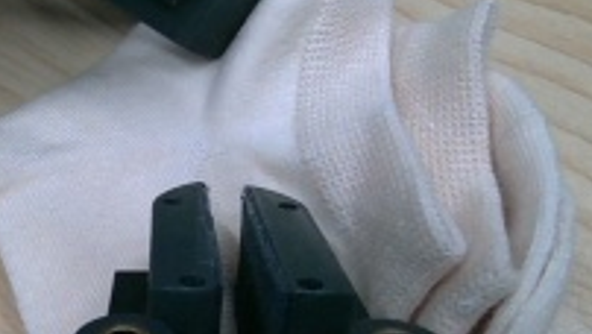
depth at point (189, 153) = 110 millimetres.
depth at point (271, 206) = 92 millimetres.
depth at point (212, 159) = 109 millimetres.
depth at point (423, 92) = 108 millimetres.
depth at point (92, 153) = 107 millimetres.
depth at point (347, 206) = 102 millimetres.
